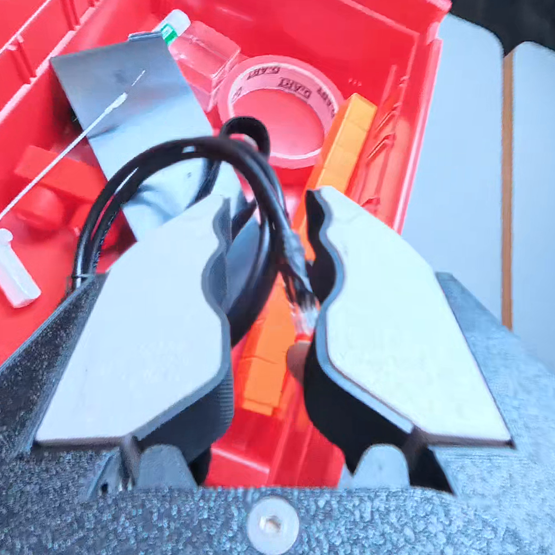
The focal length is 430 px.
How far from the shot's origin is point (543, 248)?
0.34 m

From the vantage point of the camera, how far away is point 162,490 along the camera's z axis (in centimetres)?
5.7

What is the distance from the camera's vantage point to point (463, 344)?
0.259 ft

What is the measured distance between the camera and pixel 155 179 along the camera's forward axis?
230mm

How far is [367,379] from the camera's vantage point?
7.3 centimetres

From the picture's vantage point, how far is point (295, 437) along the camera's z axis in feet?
0.65

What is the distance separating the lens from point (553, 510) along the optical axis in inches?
2.31

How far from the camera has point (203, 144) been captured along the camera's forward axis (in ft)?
0.57

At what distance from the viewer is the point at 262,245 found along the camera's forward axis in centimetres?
15.0
